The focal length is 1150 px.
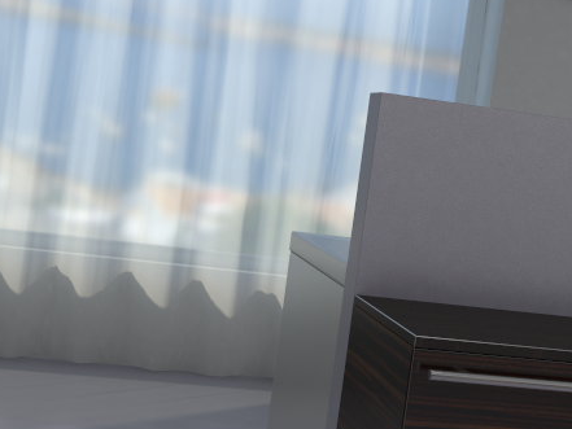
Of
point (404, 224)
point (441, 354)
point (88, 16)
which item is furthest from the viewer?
point (88, 16)

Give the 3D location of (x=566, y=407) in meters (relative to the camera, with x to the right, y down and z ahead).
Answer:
(0.52, 0.36, 2.12)

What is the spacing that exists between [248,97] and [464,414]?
3438 millimetres

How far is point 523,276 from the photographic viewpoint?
8.49 feet

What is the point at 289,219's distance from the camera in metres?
5.50

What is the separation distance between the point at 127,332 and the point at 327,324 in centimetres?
283

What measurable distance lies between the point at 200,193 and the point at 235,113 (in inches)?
16.2

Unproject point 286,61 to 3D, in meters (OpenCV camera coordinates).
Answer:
(0.00, -0.72, 5.44)

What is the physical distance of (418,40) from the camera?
5.55 meters

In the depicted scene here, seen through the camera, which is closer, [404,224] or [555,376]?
[555,376]

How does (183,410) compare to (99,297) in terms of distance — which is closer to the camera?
(183,410)

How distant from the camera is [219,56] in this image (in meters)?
5.38

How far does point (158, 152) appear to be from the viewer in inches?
211

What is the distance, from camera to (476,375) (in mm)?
2040

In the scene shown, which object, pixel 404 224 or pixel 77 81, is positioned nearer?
pixel 404 224

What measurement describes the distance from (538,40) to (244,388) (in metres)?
2.19

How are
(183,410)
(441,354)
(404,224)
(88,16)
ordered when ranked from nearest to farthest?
1. (441,354)
2. (404,224)
3. (183,410)
4. (88,16)

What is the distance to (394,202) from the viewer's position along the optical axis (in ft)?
8.27

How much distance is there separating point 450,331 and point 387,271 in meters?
0.39

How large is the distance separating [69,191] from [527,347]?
3550mm

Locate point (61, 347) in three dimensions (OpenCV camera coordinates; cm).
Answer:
(-104, 62, 536)

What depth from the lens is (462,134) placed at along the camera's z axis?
8.31 feet

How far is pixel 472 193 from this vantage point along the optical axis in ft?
8.37
